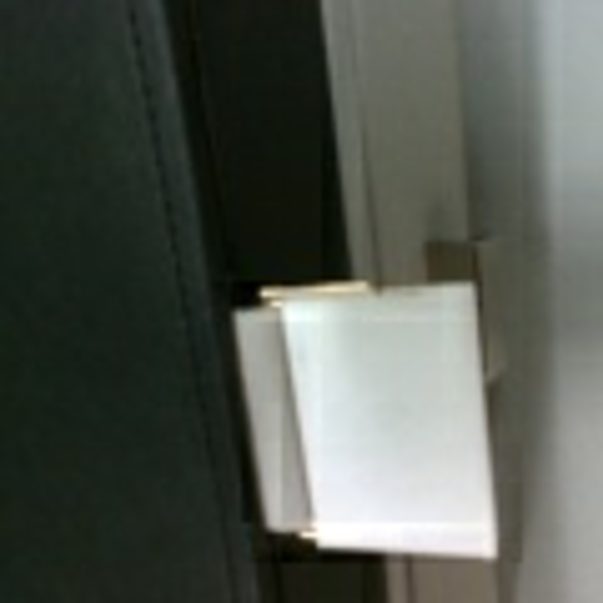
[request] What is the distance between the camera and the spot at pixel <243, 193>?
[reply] 13.0 cm.
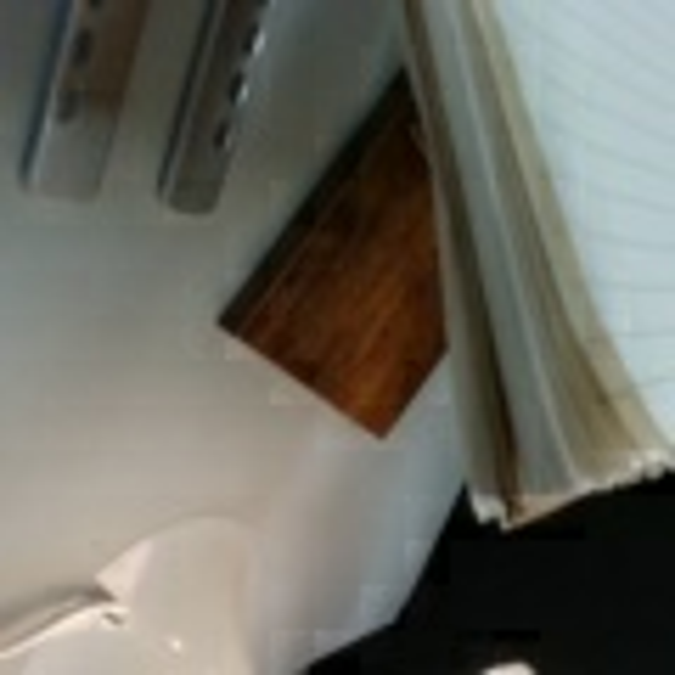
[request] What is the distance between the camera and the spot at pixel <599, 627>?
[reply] 65.2 cm.
